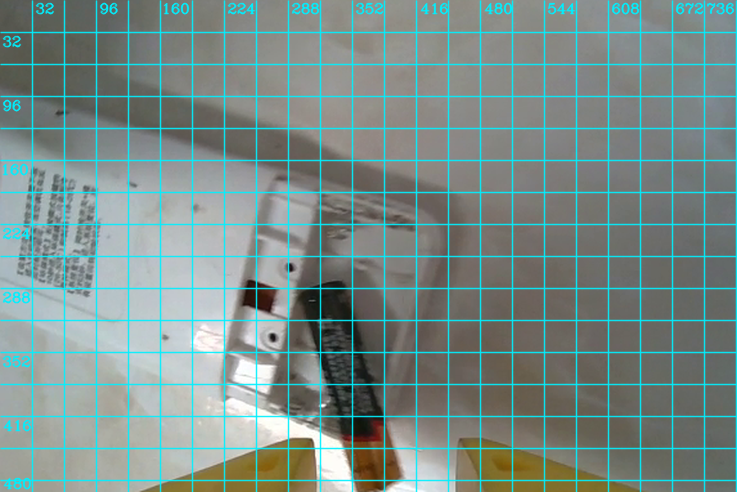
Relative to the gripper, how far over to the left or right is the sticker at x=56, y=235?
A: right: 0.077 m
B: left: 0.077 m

B

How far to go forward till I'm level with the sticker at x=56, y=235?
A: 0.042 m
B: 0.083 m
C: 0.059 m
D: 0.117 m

A

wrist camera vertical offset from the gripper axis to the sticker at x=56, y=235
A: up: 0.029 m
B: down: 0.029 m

A

